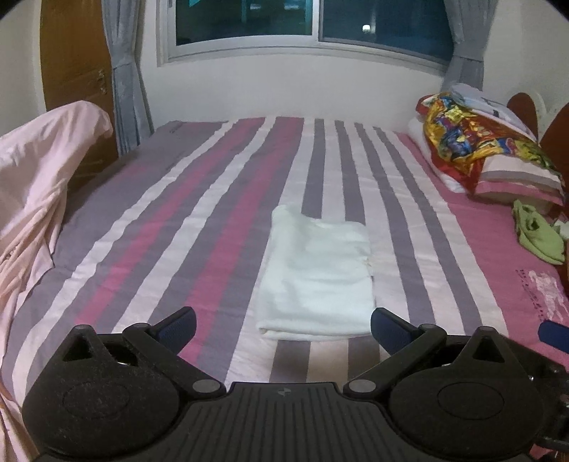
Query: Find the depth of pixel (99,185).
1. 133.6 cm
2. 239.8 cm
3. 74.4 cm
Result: 3
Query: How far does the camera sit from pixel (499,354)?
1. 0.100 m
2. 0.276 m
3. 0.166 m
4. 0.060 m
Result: 4
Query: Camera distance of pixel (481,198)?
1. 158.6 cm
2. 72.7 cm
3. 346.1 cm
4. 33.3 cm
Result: 2
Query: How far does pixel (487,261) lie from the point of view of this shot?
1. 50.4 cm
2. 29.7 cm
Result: 1
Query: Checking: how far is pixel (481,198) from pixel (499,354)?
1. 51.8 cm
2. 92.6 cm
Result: 2
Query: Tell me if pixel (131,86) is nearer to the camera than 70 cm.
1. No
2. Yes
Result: 1
